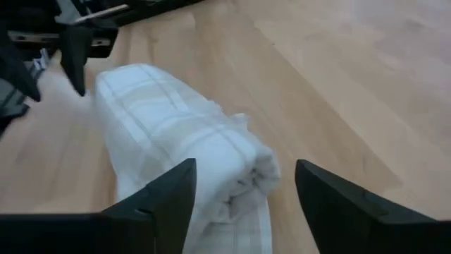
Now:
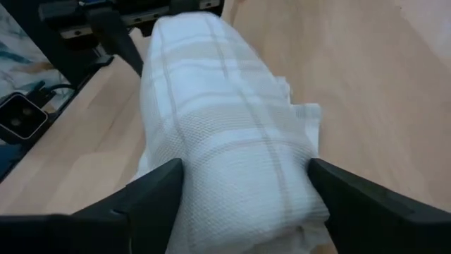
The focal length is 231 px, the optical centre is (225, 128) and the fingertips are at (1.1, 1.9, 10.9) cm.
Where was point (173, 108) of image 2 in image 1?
[147, 133]
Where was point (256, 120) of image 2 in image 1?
[207, 123]
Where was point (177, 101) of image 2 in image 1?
[148, 128]
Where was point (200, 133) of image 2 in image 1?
[174, 141]
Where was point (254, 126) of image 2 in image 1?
[207, 126]
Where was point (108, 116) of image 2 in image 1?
[49, 166]
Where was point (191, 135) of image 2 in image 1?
[168, 145]
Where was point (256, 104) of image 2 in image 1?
[204, 116]
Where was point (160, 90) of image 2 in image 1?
[129, 125]
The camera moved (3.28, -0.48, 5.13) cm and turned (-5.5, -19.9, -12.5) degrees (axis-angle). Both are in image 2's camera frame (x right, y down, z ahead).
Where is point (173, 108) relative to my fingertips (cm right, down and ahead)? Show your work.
Match in image 1: (147, 133)
Lens distortion: small
With the camera's turn undone = (147, 133) rotated by (5.5, 19.9, 12.5) degrees = (232, 103)
Parallax in x = 232 - 173 = 59 px
Pixels from centre = 232 - 225 = 7 px
Depth = (focal length * move right - pixels from centre * move ahead) / parallax = (231 * 3.28 - 7 * 5.13) / 59 = (757.68 - 35.91) / 59 = 721.77 / 59 = 12.2 cm
Right of the camera = (x - centre x) * depth / focal length = (173 - 225) * 12.2 / 231 = -2.7 cm
Down from the camera = (y - centre y) * depth / focal length = (108 - 128) * 12.2 / 231 = -1.1 cm
From the fingertips = (right, down, depth) - fingertips = (-2.7, -1.1, 12.2) - (1.1, 1.9, 10.9) = (-3.8, -3.0, 1.3) cm
Would the fingertips close on that exact spot? no
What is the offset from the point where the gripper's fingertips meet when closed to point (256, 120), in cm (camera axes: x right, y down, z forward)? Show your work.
Match in image 1: (207, 123)
Lens distortion: small
With the camera's turn undone = (207, 123) rotated by (5.5, 19.9, 12.5) degrees = (293, 105)
Parallax in x = 293 - 256 = 37 px
Pixels from centre = 293 - 225 = 68 px
Depth = (focal length * move right - pixels from centre * move ahead) / parallax = (231 * 3.28 - 68 * 5.13) / 37 = (757.68 - 348.84) / 37 = 408.84 / 37 = 11.0 cm
Right of the camera = (x - centre x) * depth / focal length = (256 - 225) * 11.0 / 231 = 1.5 cm
Down from the camera = (y - centre y) * depth / focal length = (120 - 128) * 11.0 / 231 = -0.4 cm
From the fingertips = (right, down, depth) - fingertips = (1.5, -0.4, 11.0) - (1.1, 1.9, 10.9) = (0.4, -2.3, 0.1) cm
Would the fingertips close on that exact spot? no
